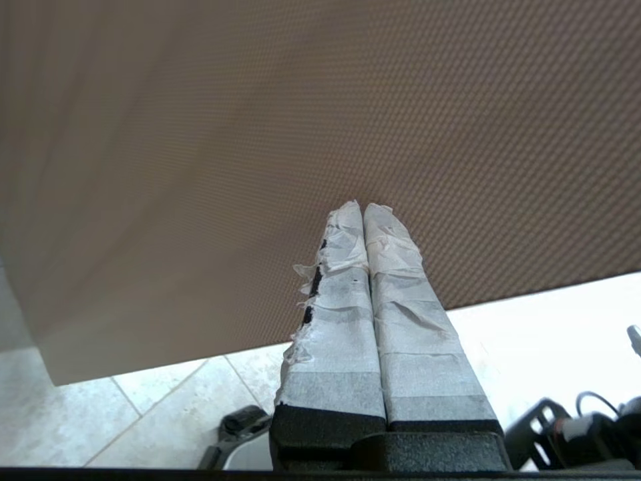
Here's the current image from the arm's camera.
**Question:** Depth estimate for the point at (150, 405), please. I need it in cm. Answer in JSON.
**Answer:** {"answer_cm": 76.6}

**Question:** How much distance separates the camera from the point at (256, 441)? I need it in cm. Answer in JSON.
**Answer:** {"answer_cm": 59.9}

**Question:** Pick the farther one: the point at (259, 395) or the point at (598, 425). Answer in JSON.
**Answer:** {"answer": "point at (259, 395)"}

